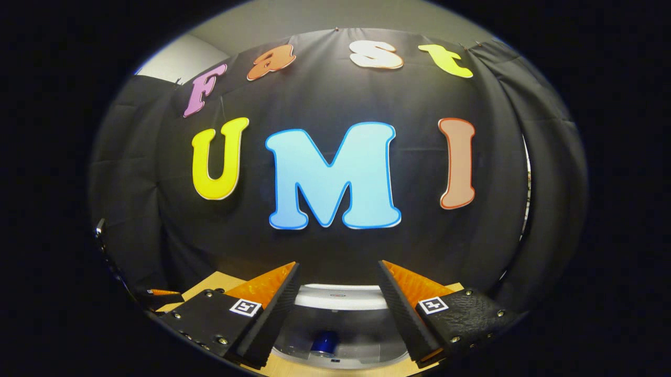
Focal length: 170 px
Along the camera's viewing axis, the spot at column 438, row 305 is 6.1 cm out.
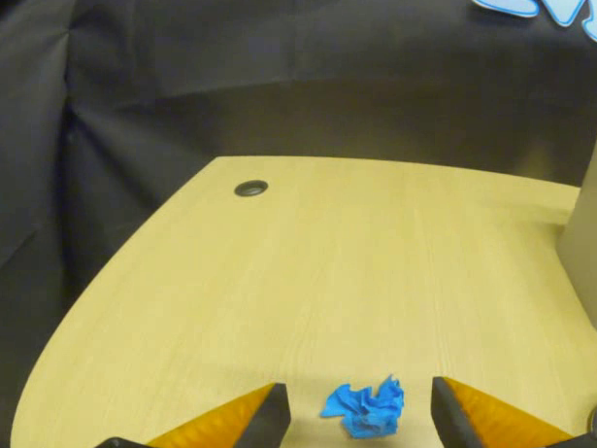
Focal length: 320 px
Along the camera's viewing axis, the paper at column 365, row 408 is 16.8 cm out.
